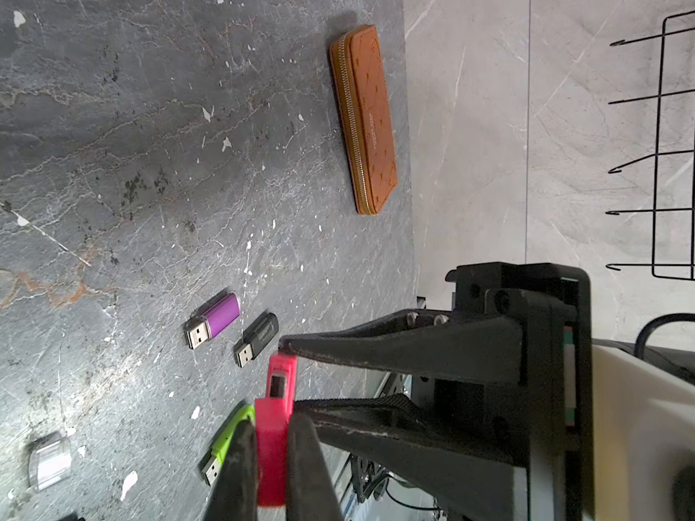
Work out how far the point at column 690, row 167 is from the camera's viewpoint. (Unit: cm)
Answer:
63.4 centimeters
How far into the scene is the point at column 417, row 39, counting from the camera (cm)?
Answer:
70.2 centimeters
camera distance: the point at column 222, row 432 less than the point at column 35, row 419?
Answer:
no
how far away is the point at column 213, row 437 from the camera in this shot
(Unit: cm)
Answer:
25.5 centimeters
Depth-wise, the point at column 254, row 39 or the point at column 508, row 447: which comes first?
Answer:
the point at column 508, row 447
